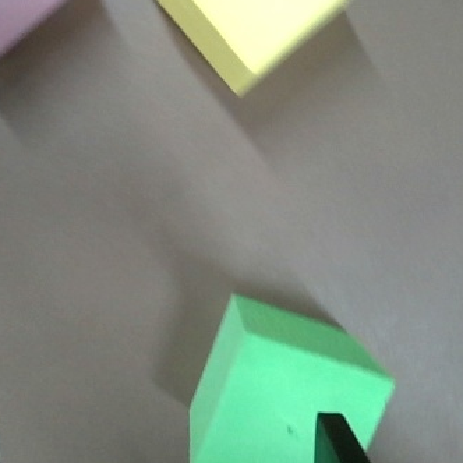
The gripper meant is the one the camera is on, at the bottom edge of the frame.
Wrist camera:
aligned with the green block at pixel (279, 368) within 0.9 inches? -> Nope.
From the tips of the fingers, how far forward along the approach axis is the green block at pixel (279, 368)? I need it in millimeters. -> 35 millimeters ahead.
